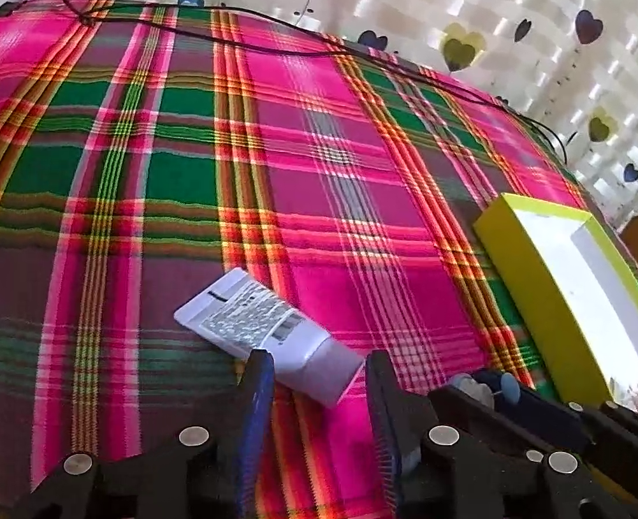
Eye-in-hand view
Input: How far is the spot at pixel (x=614, y=138) from me, looking through this camera?
Output: 25.1 inches
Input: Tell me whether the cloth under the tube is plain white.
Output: No, it's multicoloured plaid.
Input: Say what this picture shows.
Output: A pale squeeze tube lies on a colourful plaid cloth in front of black gripper jaws, with a yellow-green box off to the right.
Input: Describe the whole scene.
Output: A bright plaid cloth in pink, green, purple and orange covers the surface, and a pale tube with a printed label lies on it near the black gripper jaws. An open yellow-green box with a white interior sits on the right. Dark cables run across the far side, in front of a light curtain-like fabric with heart shapes.
